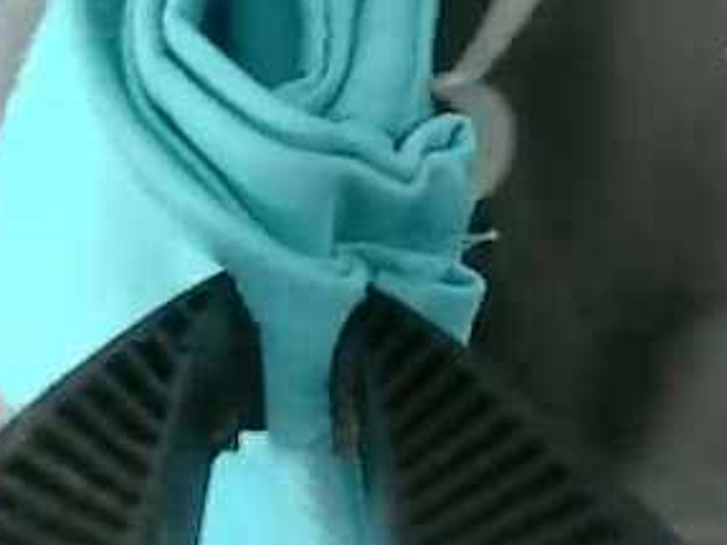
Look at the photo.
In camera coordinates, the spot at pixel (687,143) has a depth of 0.217 m.
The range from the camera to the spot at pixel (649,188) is 0.221 m.
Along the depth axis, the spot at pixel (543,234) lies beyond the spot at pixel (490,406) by 0.116 m.
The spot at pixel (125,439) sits 0.106 m from the camera.
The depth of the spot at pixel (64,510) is 0.098 m.
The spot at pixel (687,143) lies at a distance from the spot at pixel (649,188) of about 0.011 m.
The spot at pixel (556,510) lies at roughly 0.100 m from the camera.
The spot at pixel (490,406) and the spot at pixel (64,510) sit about 0.041 m from each other.
